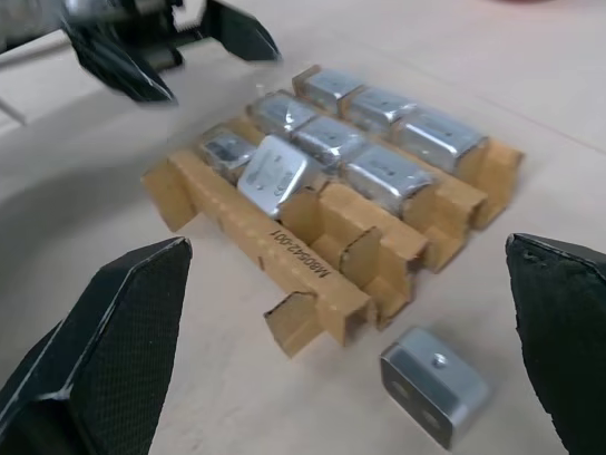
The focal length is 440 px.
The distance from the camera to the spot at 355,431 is 20 centimetres.
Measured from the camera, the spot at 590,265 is 7 centimetres away.
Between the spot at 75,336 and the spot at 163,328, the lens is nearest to the spot at 75,336.
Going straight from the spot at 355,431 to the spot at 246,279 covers 12 centimetres.
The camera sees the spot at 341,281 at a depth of 21 centimetres.
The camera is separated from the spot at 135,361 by 7 centimetres.
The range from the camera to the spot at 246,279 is 28 centimetres.
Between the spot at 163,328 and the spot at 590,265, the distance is 8 centimetres.
